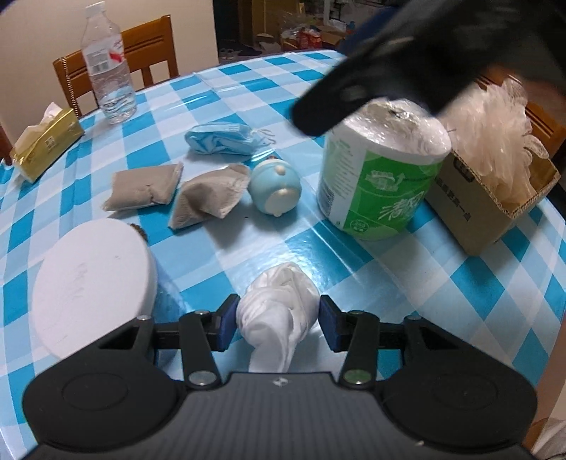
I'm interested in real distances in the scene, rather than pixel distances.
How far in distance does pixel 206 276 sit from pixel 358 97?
169 millimetres

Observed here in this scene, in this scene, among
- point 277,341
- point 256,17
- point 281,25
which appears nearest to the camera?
point 277,341

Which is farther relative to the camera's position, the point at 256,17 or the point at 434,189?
the point at 256,17

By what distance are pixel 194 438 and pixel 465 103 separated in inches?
12.72

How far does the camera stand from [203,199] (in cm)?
20.9

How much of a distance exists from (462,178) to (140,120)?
434 mm

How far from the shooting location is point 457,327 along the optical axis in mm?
174

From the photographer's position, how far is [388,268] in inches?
8.13

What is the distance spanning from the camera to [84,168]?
11.16 inches

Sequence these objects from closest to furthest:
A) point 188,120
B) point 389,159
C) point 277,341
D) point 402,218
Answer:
point 277,341
point 389,159
point 402,218
point 188,120

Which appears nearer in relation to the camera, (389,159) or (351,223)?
(389,159)

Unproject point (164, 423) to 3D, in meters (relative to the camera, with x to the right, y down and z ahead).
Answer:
(-0.024, 0.039, 0.040)

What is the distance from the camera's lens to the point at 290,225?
0.758 ft

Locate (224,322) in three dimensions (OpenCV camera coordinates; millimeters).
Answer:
(-24, 36, 105)

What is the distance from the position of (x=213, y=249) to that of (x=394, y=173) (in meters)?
0.152

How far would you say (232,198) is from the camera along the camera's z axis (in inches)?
8.04

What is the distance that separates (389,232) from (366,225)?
0.027 meters

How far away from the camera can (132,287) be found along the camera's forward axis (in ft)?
0.400

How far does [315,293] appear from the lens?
5.44 inches

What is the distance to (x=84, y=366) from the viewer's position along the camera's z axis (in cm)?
5.0

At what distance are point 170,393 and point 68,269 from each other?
0.131 m

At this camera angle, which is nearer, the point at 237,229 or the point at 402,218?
the point at 402,218

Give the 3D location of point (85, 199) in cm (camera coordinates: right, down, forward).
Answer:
(-23.3, -4.4, 25.0)
